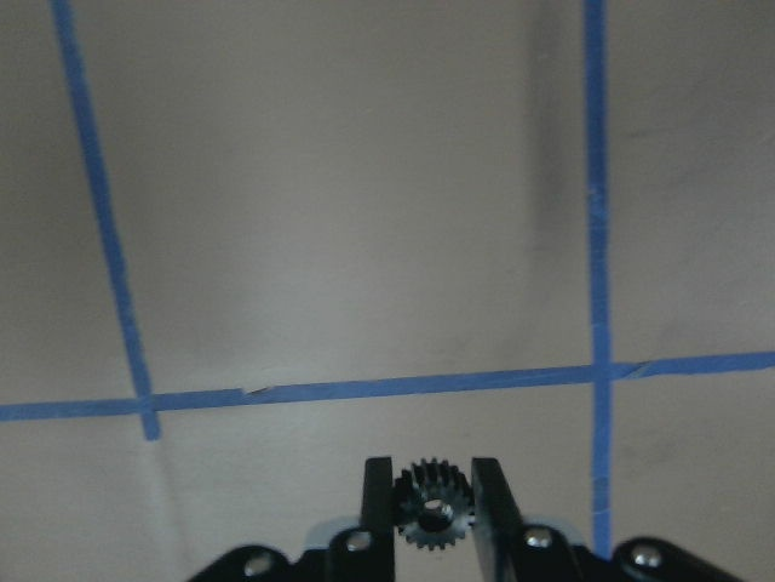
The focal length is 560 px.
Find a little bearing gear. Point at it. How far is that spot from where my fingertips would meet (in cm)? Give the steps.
Where the fingertips would meet: pixel (431, 494), depth ≈ 16.0 cm
Little bearing gear: pixel (434, 496), depth ≈ 13.7 cm
Forward = object depth - fingertip depth = 13.7 - 16.0 = -2.3 cm
Right of the fingertips ≈ -0.1 cm
Down from the fingertips ≈ -0.8 cm
Straight-line distance = sqrt(forward^2 + right^2 + down^2) = sqrt((-2.3)^2 + (-0.1)^2 + (-0.8)^2) = 2.4 cm
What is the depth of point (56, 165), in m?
0.275
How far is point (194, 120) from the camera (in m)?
0.267
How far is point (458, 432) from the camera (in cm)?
30.3
